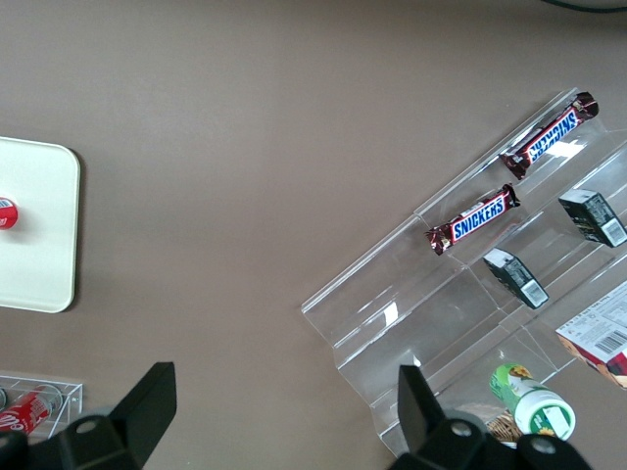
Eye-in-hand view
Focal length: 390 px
In three-dimensional space, how far apart are point (x=409, y=315) and point (x=411, y=337)?
=> About 3.5 cm.
what is distance of point (x=212, y=119) to the camera
=> 58.4 cm, roughly.
How far is point (x=405, y=320) to point (x=212, y=119)?
=> It comes to 42.9 cm.
So how far away from us is point (x=405, y=320) in this picture?
=> I'd say 61.4 cm.
